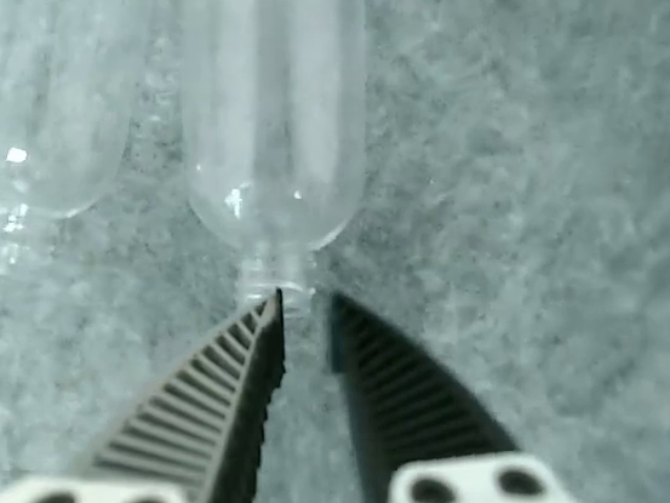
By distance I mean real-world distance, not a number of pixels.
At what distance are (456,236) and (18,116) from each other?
0.415 feet

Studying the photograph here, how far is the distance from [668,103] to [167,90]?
13.8cm

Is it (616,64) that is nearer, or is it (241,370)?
(241,370)

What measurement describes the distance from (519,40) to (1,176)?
5.82 inches

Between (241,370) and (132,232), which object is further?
(132,232)

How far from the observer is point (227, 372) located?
0.105 meters

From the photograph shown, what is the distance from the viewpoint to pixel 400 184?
0.511 ft

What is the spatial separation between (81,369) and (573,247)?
142 mm

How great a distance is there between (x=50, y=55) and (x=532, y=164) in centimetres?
13.7

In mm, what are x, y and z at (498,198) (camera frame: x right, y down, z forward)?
(46, -15, 155)

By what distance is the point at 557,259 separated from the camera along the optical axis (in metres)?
0.156

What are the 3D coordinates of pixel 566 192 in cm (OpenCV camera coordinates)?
(6.5, -1.7, 15.5)

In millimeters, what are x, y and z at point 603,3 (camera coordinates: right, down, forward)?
(74, -68, 151)

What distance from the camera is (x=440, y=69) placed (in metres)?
0.153

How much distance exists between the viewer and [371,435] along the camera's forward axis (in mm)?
92

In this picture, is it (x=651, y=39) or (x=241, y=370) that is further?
(x=651, y=39)

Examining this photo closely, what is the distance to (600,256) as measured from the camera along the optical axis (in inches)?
6.15

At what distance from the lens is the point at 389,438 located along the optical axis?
9.1 cm

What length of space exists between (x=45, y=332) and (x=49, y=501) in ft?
0.301

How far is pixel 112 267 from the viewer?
0.152 meters

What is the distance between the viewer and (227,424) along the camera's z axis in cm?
9.2
